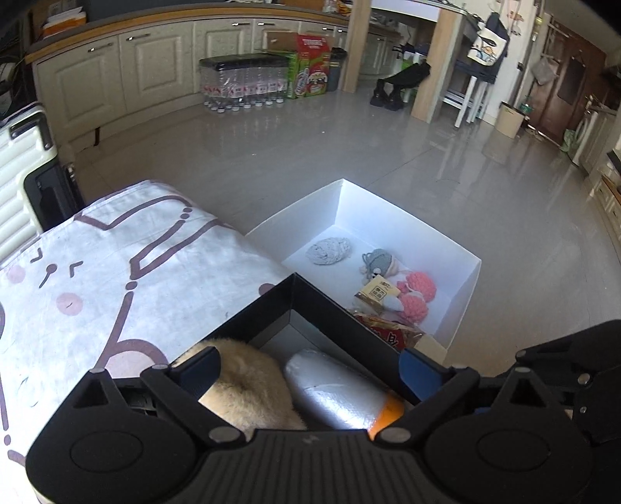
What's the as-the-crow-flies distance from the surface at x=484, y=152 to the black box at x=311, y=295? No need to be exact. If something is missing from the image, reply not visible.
1.56 m
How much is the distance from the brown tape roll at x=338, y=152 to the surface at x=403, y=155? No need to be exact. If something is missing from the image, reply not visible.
not visible
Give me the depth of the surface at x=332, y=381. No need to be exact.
0.19 m
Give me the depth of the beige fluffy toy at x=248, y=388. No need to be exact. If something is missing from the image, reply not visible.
0.15 m
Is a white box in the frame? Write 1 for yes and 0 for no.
1
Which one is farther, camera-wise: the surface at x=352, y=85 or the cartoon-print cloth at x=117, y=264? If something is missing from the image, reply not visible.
the surface at x=352, y=85
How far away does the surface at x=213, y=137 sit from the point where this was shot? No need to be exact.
0.91 m
